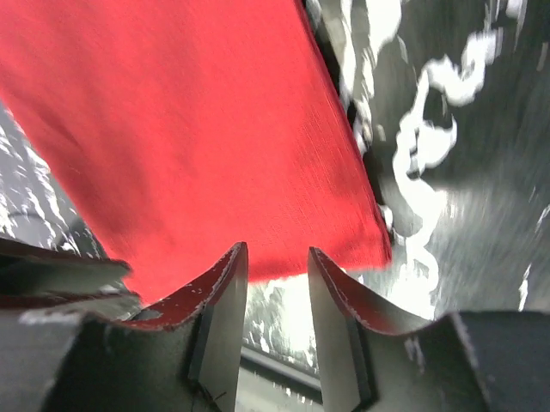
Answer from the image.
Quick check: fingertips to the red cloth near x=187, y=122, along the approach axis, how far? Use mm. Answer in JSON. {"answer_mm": 94}
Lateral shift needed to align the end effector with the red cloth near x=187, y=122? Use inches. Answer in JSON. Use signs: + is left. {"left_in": 2.1}
